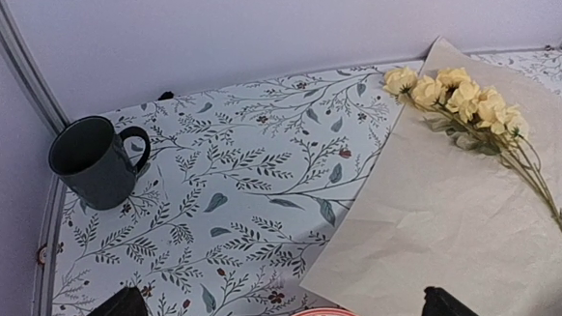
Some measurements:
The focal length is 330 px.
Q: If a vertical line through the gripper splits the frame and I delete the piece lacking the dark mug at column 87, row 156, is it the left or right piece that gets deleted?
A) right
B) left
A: A
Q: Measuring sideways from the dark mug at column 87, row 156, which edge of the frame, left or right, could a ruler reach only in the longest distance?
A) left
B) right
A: B
